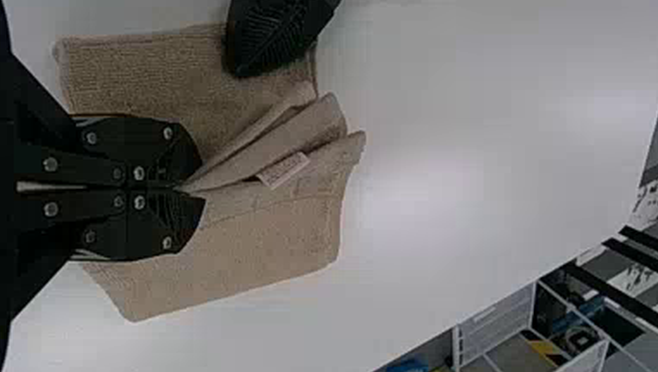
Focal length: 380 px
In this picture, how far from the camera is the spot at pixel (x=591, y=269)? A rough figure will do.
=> 2.38 m
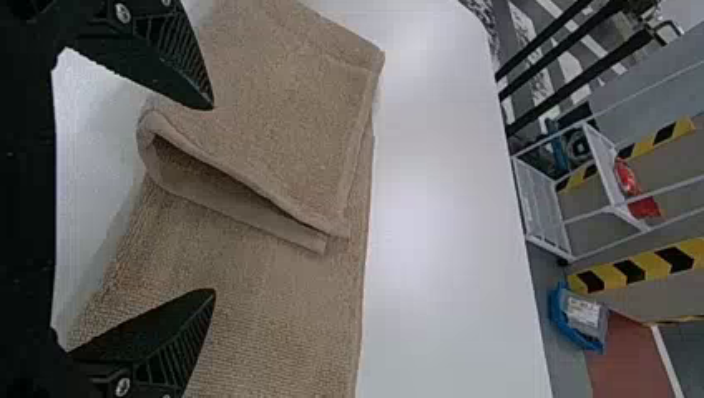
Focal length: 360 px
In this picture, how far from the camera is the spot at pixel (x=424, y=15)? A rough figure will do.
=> 0.59 m
